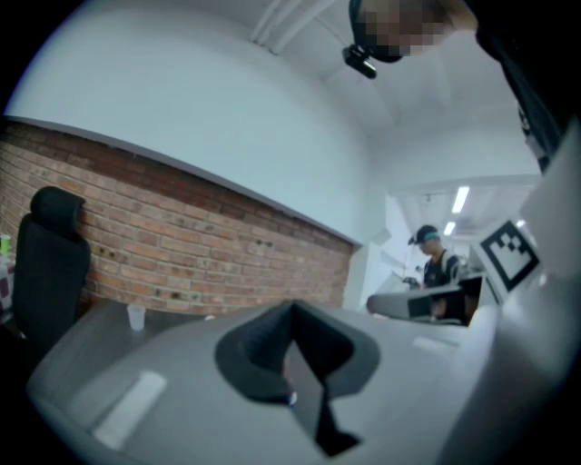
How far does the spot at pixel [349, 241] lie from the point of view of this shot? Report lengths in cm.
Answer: 125.0 cm
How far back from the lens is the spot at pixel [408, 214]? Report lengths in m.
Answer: 3.345 m
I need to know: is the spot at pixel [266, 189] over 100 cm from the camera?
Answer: no
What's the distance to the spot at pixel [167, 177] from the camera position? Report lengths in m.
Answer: 0.470 m
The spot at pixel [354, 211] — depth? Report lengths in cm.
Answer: 118.6 cm
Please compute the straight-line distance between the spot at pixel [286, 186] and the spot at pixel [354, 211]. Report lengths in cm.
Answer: 77.0 cm
